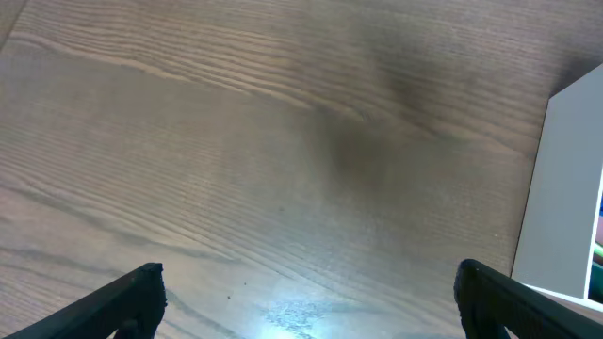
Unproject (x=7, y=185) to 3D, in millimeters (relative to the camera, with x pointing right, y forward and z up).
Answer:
(-366, 373, -18)

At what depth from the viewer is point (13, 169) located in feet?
1.237

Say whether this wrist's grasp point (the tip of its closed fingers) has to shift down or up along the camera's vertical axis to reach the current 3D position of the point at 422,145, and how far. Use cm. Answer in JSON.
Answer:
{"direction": "up", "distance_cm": 6.0}

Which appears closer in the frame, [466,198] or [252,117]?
[466,198]

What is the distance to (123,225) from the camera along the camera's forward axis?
13.48 inches

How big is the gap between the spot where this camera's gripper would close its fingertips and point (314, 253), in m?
0.221

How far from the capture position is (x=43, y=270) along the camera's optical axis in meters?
0.344

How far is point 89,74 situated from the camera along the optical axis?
391 mm

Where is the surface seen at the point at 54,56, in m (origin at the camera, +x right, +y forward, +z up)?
(-0.334, 0.405, 0.153)

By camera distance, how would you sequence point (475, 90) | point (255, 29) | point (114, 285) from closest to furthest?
point (114, 285), point (475, 90), point (255, 29)

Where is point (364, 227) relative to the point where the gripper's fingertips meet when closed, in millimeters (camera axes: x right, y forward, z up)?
(62, 213, -24)

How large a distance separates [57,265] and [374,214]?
0.358 metres

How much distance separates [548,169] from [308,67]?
0.845 ft

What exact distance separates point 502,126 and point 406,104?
0.324ft

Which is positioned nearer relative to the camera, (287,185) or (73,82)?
(287,185)

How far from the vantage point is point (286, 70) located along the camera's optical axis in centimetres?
35.5

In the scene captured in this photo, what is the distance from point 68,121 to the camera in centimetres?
38.0

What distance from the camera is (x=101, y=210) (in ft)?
1.147

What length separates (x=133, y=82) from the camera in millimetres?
379

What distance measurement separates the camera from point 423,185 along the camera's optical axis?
0.310m

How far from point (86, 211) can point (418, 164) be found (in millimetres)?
377

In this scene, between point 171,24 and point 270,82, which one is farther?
point 171,24

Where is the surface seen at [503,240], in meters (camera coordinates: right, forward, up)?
(0.191, 0.290, -0.067)

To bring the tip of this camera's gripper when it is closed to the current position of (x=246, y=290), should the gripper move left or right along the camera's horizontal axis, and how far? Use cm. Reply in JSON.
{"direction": "left", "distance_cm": 5.7}

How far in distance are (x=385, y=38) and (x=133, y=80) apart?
0.311m

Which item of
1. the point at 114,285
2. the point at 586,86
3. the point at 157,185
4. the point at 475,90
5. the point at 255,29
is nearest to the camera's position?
the point at 114,285

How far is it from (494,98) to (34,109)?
0.553 metres
